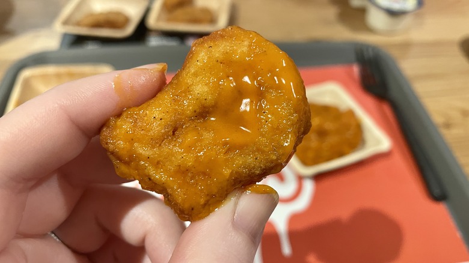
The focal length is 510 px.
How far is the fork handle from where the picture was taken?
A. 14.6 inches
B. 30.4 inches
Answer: A. 14.6 inches
